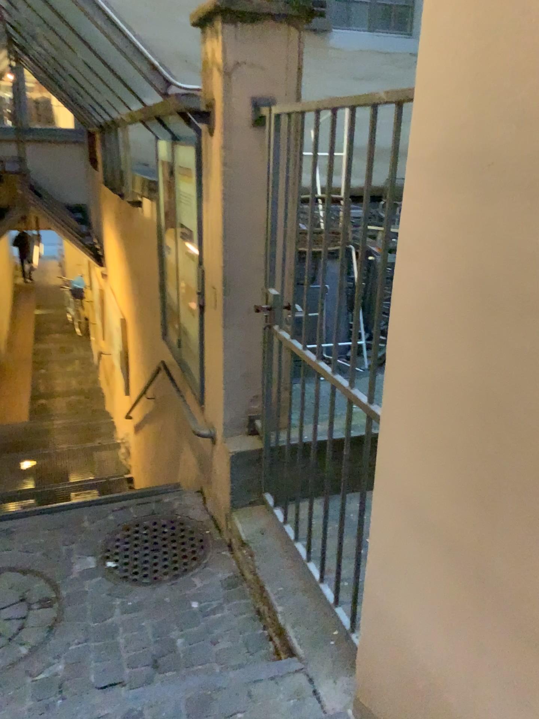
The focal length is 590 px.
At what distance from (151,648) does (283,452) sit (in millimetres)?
976

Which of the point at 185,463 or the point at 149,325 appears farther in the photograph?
the point at 149,325

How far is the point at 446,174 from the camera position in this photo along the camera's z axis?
1.04 metres

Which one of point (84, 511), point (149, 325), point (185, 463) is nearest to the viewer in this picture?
point (84, 511)

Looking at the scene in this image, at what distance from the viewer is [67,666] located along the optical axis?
214 centimetres

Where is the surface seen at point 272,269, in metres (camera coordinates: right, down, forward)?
(0.02, -0.34, 2.46)

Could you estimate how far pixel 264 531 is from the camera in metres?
2.66

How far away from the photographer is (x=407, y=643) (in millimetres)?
1309

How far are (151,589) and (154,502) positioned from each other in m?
0.72

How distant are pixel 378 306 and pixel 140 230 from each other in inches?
126

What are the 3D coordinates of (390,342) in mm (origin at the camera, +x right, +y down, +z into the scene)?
(252, -19, 1230)

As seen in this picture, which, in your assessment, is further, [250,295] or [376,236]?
[250,295]

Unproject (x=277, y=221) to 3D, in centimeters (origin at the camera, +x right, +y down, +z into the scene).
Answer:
(4, -52, 239)

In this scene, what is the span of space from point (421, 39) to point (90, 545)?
2.58 metres

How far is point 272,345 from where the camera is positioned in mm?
2680

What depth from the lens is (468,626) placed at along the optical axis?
1087 millimetres

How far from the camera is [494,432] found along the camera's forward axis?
3.16 ft

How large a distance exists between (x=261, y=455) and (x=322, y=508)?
23.0 inches

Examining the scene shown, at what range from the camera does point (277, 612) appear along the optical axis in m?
2.25

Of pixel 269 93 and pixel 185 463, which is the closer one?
pixel 269 93

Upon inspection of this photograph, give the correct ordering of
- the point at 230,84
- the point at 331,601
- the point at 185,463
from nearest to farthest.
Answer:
the point at 331,601
the point at 230,84
the point at 185,463

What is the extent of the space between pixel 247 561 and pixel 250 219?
1456 millimetres

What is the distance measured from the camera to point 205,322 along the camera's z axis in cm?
287
